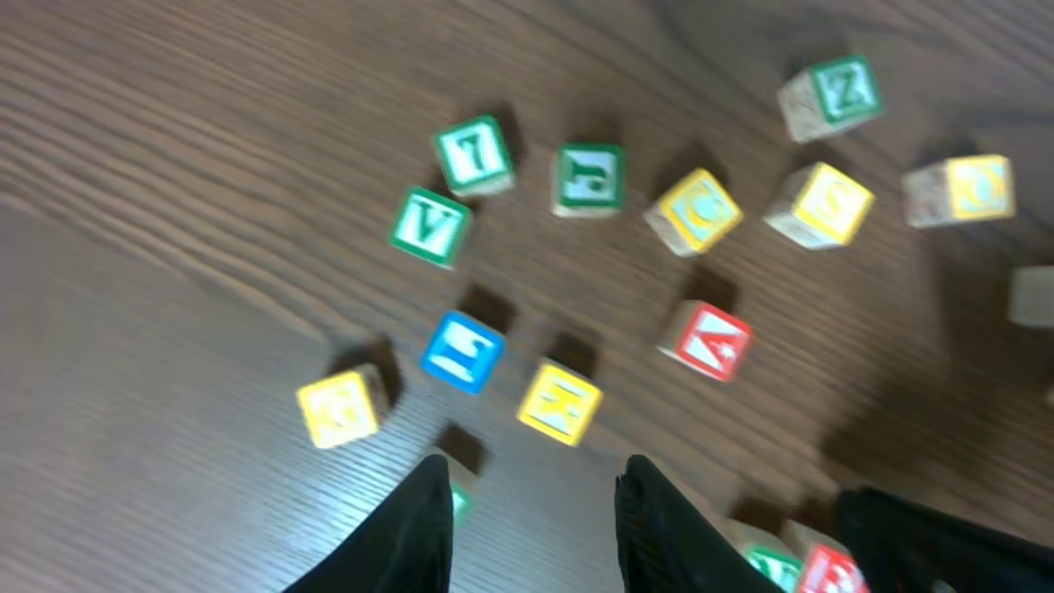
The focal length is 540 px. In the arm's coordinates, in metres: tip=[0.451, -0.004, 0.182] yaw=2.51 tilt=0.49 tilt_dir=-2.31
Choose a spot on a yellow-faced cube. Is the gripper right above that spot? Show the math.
Yellow-faced cube: pixel (562, 402)
Going straight down, the gripper lands at: (506, 370)
Offset right in the picture ≈ 0.026 m
Offset up in the picture ≈ -0.012 m
Picture right, in the arm's axes = (cos(yaw), sin(yaw)) = (cos(2.51), sin(2.51)) = (-0.807, 0.590)
Picture up, in the arm's axes = (-sin(yaw), cos(yaw)) = (-0.590, -0.807)
Move = offset right · picture right + offset up · picture up = 0.026 · (-0.807, 0.590) + (-0.012) · (-0.590, -0.807) = (-0.014, 0.025) m
Target = tip + move = (0.451, -0.004) + (-0.014, 0.025) = (0.437, 0.021) m
Length of the move = √((-0.014)² + 0.025²) = 0.029 m
Lined up (within 0.02 m)? 0.029 ≥ 0.02, so no
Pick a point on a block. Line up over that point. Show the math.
Block: pixel (694, 214)
Going straight down, the gripper lands at: (506, 370)
Offset right in the picture ≈ 0.088 m
Offset up in the picture ≈ 0.078 m
Picture right, in the arm's axes = (cos(yaw), sin(yaw)) = (cos(2.51), sin(2.51)) = (-0.807, 0.590)
Picture up, in the arm's axes = (-sin(yaw), cos(yaw)) = (-0.590, -0.807)
Move = offset right · picture right + offset up · picture up = 0.088 · (-0.807, 0.590) + 0.078 · (-0.590, -0.807) = (-0.117, -0.011) m
Target = tip + move = (0.451, -0.004) + (-0.117, -0.011) = (0.334, -0.015) m
Length of the move = √((-0.117)² + (-0.011)²) = 0.118 m
Lined up before the move (within 0.02 m)? 0.118 ≥ 0.02, so no
